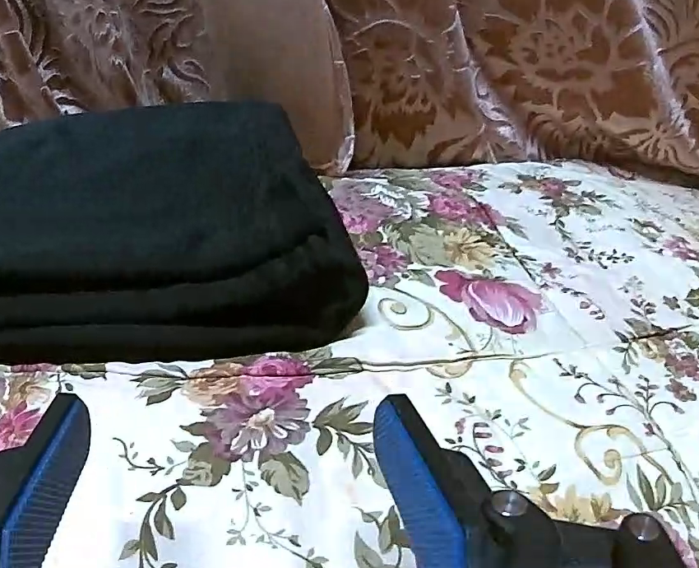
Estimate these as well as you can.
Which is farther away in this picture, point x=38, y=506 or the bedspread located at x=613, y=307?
Of point x=38, y=506 and the bedspread located at x=613, y=307, the one sitting further away is the bedspread located at x=613, y=307.
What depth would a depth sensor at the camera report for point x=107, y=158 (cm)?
The image puts point x=107, y=158 at a depth of 27.5 centimetres.
